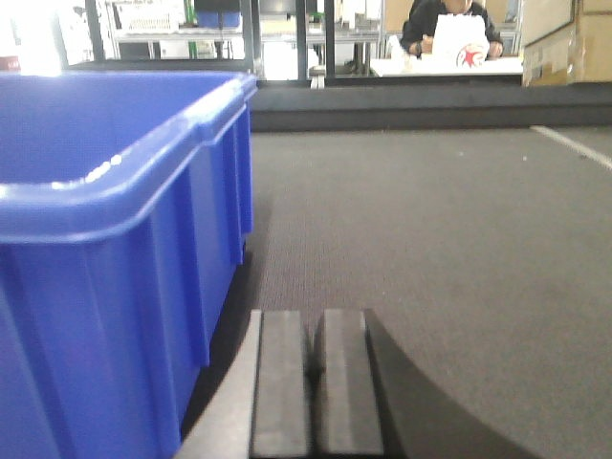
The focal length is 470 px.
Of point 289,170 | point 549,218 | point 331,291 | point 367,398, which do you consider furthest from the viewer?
point 289,170

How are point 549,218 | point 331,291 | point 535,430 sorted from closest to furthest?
point 535,430
point 331,291
point 549,218

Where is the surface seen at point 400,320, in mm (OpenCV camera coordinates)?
(73, 82, 365)

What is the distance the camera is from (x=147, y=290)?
0.21 meters

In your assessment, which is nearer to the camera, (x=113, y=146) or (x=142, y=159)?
(x=142, y=159)

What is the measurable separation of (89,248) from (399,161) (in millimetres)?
620

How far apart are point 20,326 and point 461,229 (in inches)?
16.93

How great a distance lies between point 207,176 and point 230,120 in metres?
0.04

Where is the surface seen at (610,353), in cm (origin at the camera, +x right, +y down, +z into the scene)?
(20.9, 9.5, 32.6)

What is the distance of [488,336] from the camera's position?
13.60 inches

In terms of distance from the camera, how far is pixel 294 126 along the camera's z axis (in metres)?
0.91

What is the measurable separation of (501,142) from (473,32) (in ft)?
5.10

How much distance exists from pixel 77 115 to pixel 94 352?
35.1 centimetres

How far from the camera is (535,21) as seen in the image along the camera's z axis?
3.351 feet

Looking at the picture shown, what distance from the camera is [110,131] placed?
473mm

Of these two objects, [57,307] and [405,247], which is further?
[405,247]

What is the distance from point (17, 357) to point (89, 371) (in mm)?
27

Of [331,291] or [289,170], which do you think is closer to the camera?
[331,291]

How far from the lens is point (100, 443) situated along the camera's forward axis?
20.5 centimetres

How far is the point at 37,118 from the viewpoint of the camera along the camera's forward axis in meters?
0.47

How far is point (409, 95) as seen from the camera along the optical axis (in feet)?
2.97

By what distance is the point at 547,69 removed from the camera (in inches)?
38.93

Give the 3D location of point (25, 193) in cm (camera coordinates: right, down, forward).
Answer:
(-8.9, -0.7, 15.2)
